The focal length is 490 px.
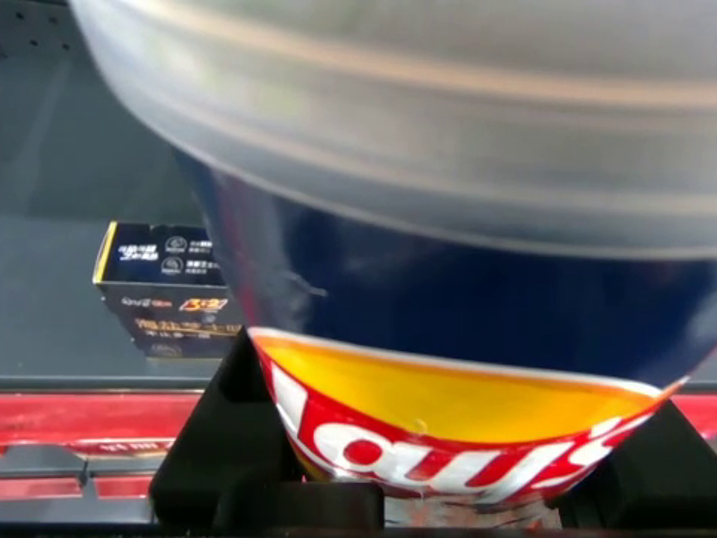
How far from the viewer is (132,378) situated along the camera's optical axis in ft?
1.007

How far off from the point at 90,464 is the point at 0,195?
1.490 ft

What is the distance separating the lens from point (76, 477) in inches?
26.40

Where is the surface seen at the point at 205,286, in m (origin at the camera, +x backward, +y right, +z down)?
(-0.232, -0.071, 0.008)

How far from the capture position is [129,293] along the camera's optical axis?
0.236 metres

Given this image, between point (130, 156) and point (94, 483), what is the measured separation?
1.680 feet

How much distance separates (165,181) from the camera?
38.5 cm

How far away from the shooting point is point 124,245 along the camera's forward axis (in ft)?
0.784

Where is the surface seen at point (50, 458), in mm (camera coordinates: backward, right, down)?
(-655, -401, 247)

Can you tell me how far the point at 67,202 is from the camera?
365 mm

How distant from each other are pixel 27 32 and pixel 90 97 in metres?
0.059

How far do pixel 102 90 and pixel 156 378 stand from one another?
25.7 centimetres

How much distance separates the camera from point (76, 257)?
1.128ft

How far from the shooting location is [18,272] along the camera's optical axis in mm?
334

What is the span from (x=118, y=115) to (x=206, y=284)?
25.3 centimetres

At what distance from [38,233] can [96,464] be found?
1.480 ft

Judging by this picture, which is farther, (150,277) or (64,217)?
(64,217)

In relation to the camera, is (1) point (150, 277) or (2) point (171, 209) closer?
(1) point (150, 277)

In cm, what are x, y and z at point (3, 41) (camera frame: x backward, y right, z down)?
(-37.1, -26.1, -16.8)

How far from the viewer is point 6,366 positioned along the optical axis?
0.303 m
